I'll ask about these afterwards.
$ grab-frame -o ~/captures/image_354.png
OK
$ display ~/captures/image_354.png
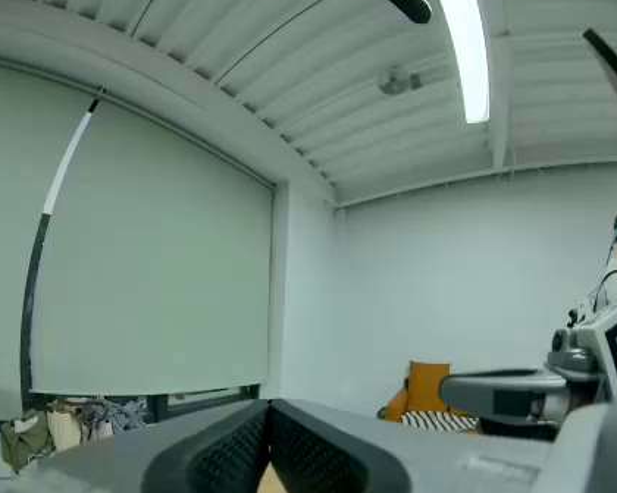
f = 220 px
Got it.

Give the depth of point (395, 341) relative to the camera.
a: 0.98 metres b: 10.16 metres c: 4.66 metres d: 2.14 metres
d: 2.14 metres
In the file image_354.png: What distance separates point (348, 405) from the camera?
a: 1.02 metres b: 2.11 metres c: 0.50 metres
b: 2.11 metres
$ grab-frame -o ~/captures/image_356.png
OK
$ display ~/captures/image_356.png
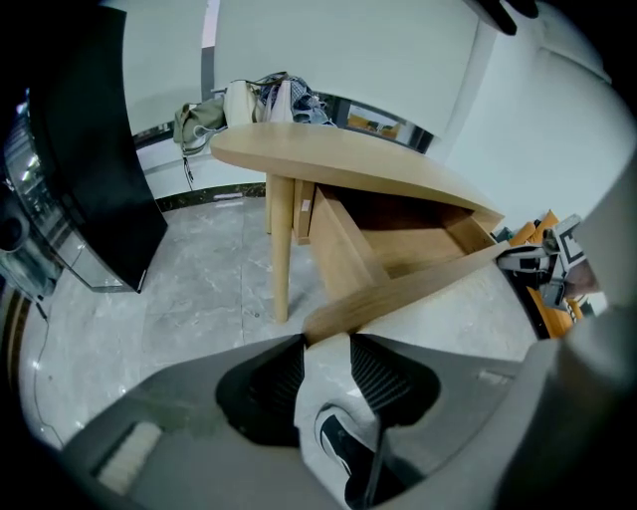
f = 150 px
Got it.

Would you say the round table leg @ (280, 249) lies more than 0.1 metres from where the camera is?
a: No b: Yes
b: Yes
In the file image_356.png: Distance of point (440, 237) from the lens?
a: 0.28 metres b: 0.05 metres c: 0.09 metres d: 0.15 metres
a: 0.28 metres
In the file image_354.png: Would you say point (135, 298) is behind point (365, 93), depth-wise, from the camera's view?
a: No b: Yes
a: No
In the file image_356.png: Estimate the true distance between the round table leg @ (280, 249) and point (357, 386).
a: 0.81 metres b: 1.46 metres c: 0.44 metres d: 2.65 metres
c: 0.44 metres
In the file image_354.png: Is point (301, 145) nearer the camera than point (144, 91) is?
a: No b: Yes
a: No
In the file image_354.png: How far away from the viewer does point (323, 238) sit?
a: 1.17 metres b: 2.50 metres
b: 2.50 metres
